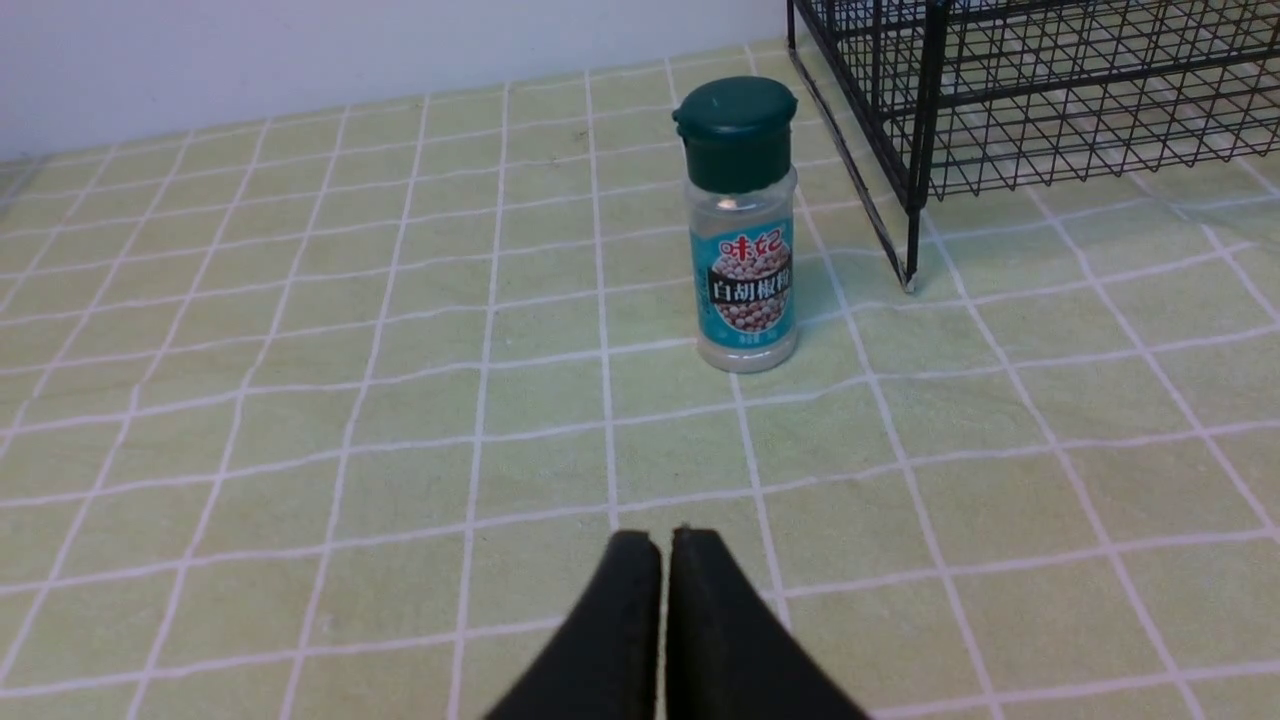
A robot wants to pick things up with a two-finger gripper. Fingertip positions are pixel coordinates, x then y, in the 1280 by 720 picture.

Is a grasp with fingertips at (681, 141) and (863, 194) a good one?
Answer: Yes

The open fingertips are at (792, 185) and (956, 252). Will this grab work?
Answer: No

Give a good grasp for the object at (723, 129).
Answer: [[647, 193], [829, 179]]

